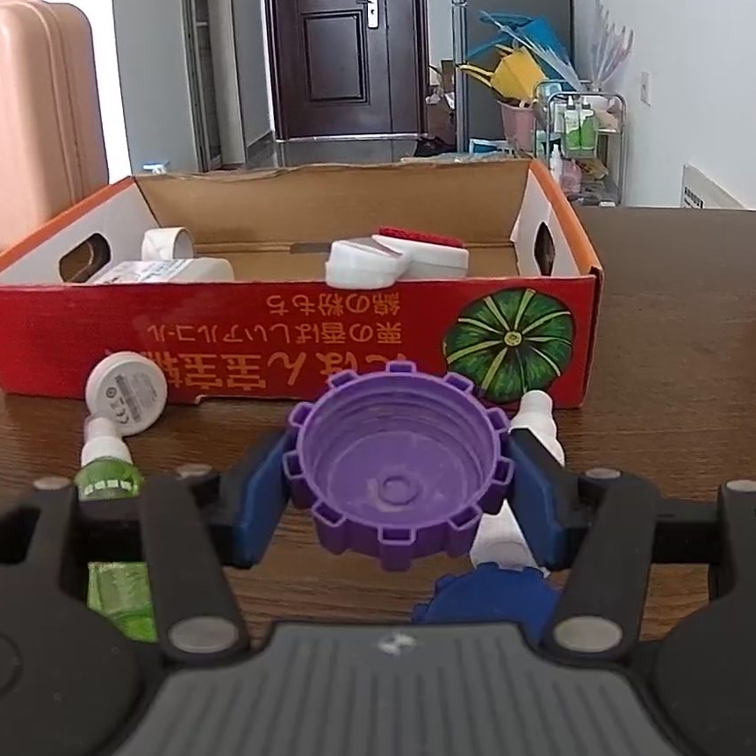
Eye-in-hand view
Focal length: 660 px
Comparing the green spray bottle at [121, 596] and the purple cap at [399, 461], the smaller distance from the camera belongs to the purple cap.
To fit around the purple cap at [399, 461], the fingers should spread 4.4 centimetres.
